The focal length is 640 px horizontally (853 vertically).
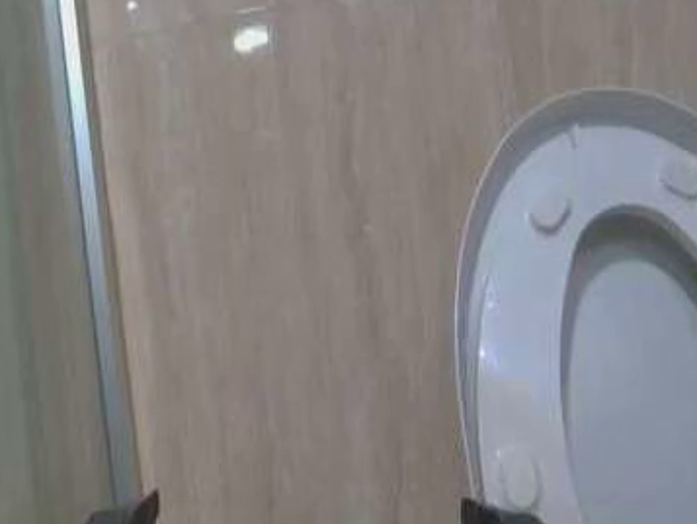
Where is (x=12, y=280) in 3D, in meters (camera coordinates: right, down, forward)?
(-0.365, 0.015, 0.651)

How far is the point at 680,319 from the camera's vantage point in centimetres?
68.1

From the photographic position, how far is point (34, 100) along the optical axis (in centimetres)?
81.3

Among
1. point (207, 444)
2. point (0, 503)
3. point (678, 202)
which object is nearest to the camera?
point (0, 503)

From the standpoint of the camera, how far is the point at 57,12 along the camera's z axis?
2.891 feet

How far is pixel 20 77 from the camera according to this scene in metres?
0.78

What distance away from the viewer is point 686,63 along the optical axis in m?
0.99

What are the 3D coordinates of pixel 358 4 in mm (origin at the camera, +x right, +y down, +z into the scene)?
(8, -281, 955)

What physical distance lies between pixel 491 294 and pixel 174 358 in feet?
1.56

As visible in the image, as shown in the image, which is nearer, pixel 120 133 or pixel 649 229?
pixel 649 229

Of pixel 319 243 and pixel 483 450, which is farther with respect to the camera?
pixel 319 243

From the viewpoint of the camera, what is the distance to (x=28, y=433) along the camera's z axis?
0.63 m

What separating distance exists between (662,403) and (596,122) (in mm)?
233

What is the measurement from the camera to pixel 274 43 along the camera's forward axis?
0.94 meters

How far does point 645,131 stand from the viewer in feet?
2.33

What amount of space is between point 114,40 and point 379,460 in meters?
0.60

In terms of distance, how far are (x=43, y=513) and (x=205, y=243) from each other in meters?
0.36

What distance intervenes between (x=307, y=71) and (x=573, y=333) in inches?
18.90

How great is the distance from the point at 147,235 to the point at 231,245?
0.12m

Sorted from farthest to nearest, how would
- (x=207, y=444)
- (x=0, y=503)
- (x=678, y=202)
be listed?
(x=207, y=444), (x=678, y=202), (x=0, y=503)

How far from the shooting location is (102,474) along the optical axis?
82.9cm

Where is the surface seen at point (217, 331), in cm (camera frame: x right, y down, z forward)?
(-19.3, 7.6, 90.0)

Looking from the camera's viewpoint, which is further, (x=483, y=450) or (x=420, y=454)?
(x=420, y=454)
